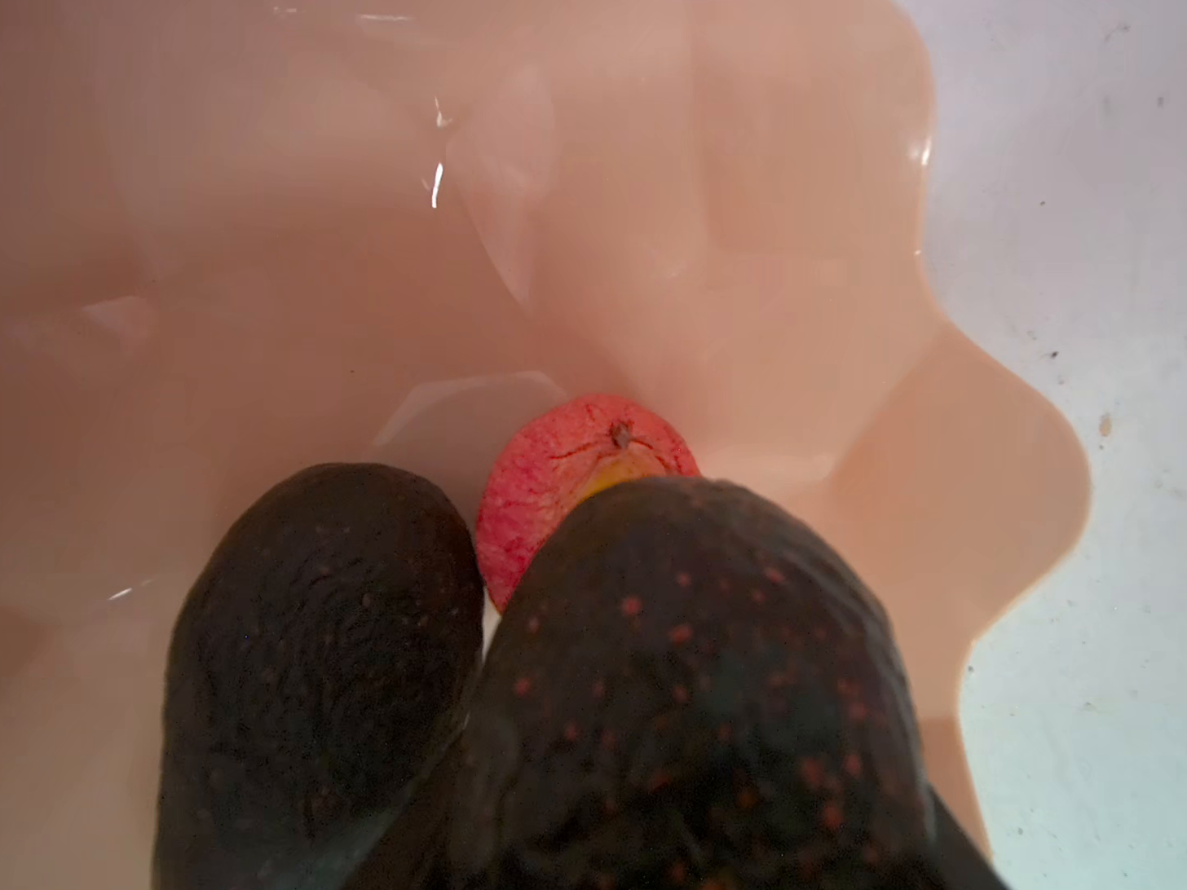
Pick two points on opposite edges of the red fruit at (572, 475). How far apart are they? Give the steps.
Actual size ≈ 4.8 cm
Opposite edges: (475, 545), (658, 416)
Apparent size = √((658 - 475)² + (545 - 416)²) = 224 px
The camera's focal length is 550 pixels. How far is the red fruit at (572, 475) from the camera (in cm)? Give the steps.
Distance from the camera = focal length · actual size / apparent size = 550 · 4.8 / 224 = 11.8 cm
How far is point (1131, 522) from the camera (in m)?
0.215
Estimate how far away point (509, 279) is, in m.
0.127
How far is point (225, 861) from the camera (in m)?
0.089
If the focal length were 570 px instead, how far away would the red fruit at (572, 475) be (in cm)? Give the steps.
Distance from the camera = focal length · actual size / apparent size = 570 · 4.8 / 224 = 12.2 cm
